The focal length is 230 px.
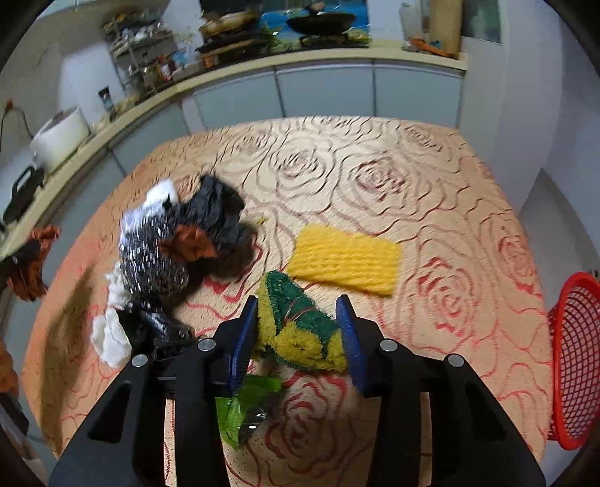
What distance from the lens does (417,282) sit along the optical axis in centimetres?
14.9

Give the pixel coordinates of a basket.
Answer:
(574, 355)

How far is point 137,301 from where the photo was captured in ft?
0.43

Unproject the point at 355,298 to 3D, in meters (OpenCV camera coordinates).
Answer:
(0.039, 0.036, 0.152)

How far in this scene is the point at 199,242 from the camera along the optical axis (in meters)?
0.13

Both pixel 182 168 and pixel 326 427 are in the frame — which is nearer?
pixel 326 427

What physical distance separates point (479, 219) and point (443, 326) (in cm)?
12.2

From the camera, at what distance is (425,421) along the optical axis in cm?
9.0

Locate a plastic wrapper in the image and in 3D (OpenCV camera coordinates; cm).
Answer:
(243, 404), at (-2.8, 8.3, 9.8)

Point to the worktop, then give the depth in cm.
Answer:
(431, 179), 21.7 cm

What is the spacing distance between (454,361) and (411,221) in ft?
0.48

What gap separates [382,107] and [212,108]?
2.278 ft

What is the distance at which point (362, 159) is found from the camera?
0.26m

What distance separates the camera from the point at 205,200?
0.512 ft

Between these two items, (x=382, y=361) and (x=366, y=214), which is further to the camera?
(x=366, y=214)

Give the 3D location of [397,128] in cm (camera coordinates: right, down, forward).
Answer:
(15.6, -18.5, 30.4)

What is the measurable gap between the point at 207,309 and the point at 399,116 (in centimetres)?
94.6

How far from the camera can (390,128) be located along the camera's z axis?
1.006 feet

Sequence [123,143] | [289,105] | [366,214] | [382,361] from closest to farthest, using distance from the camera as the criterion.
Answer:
[382,361]
[366,214]
[123,143]
[289,105]

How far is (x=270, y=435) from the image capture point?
10.2 cm

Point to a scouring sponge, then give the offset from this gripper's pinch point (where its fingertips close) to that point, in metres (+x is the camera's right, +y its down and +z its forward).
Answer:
(300,333), offset (0.000, 0.004, -0.028)

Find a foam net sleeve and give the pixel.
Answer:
(345, 258)
